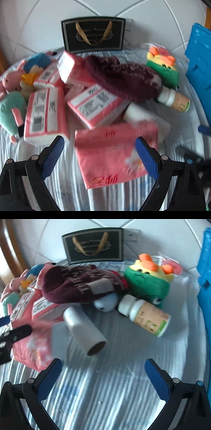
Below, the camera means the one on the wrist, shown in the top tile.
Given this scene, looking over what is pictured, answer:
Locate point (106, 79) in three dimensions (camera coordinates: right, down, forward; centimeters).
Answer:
(0.3, -4.3, 16.1)

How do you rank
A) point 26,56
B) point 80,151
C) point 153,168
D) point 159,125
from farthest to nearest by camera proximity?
point 26,56 → point 159,125 → point 80,151 → point 153,168

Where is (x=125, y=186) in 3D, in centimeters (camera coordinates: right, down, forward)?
(4.1, 14.8, 13.8)

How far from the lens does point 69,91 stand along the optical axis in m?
0.226

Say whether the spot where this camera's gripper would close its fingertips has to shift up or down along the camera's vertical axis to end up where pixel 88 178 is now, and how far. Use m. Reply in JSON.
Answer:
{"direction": "down", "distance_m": 0.057}

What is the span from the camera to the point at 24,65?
0.205 metres

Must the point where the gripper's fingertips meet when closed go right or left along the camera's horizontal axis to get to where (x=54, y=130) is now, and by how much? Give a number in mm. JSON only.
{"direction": "left", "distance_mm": 75}

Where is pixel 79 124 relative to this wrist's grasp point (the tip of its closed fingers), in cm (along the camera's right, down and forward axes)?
(-4.6, 0.0, 8.0)

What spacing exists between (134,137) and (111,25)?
431 millimetres

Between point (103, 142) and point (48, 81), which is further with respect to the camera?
point (48, 81)

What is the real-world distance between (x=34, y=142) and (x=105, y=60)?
0.234m

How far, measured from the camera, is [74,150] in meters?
0.174

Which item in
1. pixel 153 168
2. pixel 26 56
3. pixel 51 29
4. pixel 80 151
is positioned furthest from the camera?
pixel 26 56

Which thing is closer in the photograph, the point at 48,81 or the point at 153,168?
the point at 153,168

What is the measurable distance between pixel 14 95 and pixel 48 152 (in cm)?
20.0

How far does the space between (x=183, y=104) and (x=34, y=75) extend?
410mm

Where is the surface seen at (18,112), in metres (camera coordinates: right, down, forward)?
(-0.182, 0.013, 0.150)

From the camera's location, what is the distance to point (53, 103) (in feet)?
0.580

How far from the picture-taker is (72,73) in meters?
0.191

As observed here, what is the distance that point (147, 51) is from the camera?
0.490 m

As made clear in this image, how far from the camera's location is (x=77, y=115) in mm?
171

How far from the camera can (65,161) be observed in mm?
159

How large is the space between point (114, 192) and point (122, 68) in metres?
0.250

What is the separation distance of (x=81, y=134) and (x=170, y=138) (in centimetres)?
21.1

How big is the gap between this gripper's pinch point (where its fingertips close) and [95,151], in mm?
22

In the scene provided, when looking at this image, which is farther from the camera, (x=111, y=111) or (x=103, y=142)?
(x=111, y=111)

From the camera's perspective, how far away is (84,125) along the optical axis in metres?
0.184
